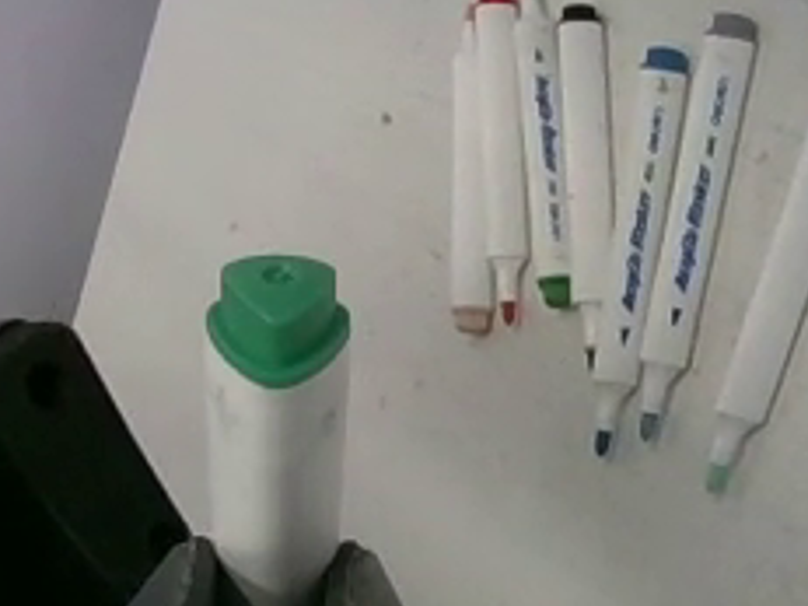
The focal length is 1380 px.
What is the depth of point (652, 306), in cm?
36.5
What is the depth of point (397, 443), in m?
0.48
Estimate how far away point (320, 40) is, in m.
0.56
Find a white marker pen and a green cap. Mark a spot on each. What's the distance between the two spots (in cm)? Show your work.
White marker pen: at (582, 40), depth: about 40.4 cm
Green cap: at (278, 324), depth: about 12.1 cm
Difference in the image plane: about 13.1 cm
Depth difference = 40.4 - 12.1 = 28.3 cm
Total distance = sqrt(difference in the image plane^2 + depth difference^2) = sqrt(13.1^2 + 28.3^2) = 31.2 cm
